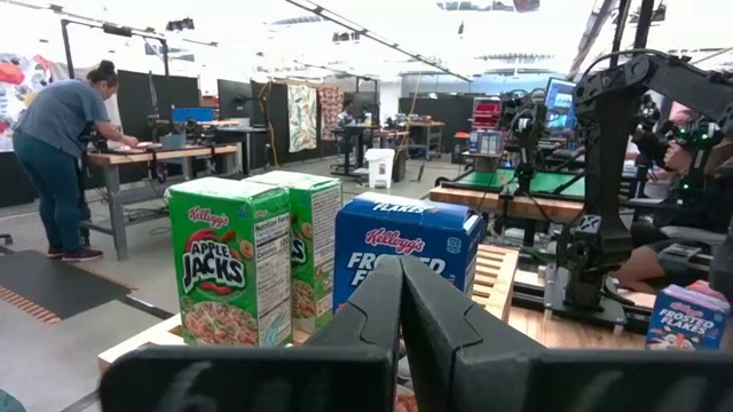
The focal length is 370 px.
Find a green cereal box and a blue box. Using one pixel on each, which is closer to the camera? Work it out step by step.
Green cereal box: at (230, 213), depth ≈ 23.7 cm
Blue box: at (387, 224), depth ≈ 19.7 cm
Comparison: 19.7 < 23.7
Closer to the camera: blue box
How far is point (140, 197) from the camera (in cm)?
320.0
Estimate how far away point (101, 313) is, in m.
2.237
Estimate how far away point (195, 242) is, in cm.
25.5
